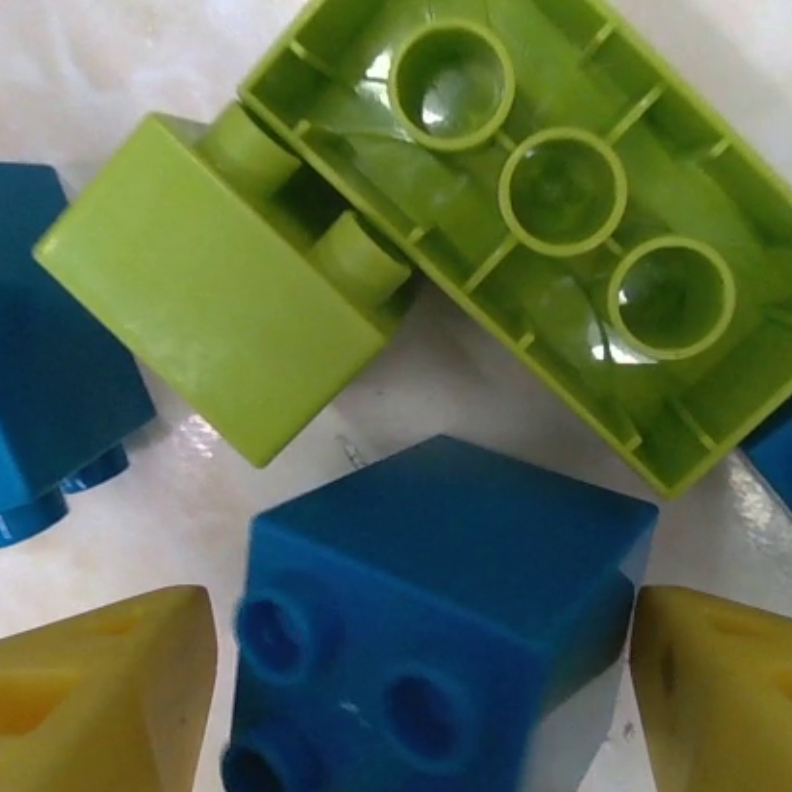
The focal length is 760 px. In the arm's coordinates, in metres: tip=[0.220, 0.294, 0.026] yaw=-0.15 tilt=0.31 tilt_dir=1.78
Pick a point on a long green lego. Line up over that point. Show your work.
Long green lego: pixel (454, 81)
Going straight down, the gripper lands at: (424, 624)
Offset right in the picture: about 0.003 m
Offset up in the picture: about 0.065 m
Picture right, in the arm's axes = (cos(yaw), sin(yaw)) = (cos(-0.15), sin(-0.15)) = (0.989, -0.149)
Picture up, in the arm's axes = (-sin(yaw), cos(yaw)) = (0.149, 0.989)
Move = offset right * picture right + offset up * picture up = 0.003 * (0.989, -0.149) + 0.065 * (0.149, 0.989) = (0.013, 0.064) m
Target = tip + move = (0.220, 0.294) + (0.013, 0.064) = (0.233, 0.358) m
Length of the move = sqrt(0.013^2 + 0.064^2) = 0.065 m
Lined up before moving (within 0.02 m)? 0.065 >= 0.02, so no
